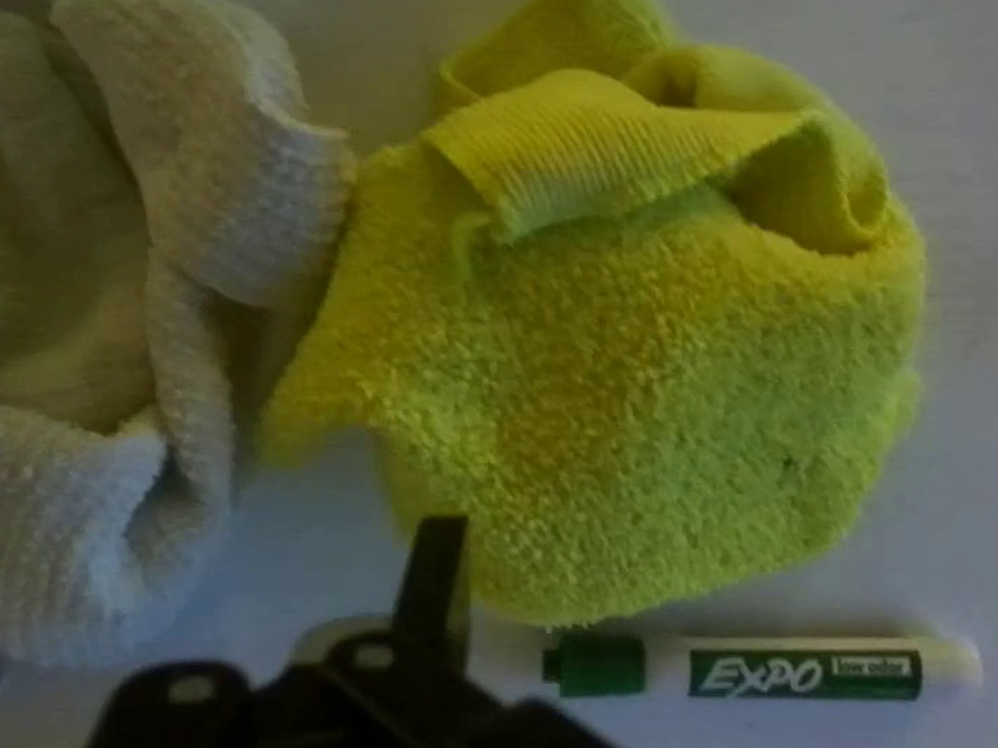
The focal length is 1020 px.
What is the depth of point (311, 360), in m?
0.220
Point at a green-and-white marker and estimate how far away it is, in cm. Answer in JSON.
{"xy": [801, 670], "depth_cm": 28.5}
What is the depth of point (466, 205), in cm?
20.7
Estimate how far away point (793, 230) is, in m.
0.224
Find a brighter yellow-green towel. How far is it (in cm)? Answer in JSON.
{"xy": [631, 364], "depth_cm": 20.8}
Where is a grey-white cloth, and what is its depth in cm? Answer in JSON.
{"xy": [31, 504], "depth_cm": 22.0}
